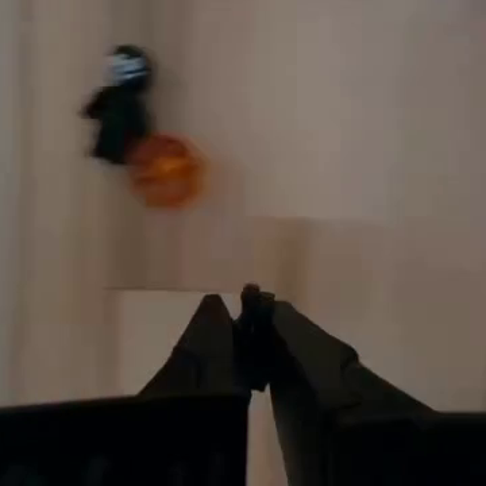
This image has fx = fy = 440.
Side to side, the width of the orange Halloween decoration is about 2.2 cm.
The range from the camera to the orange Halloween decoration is 13.3 cm.
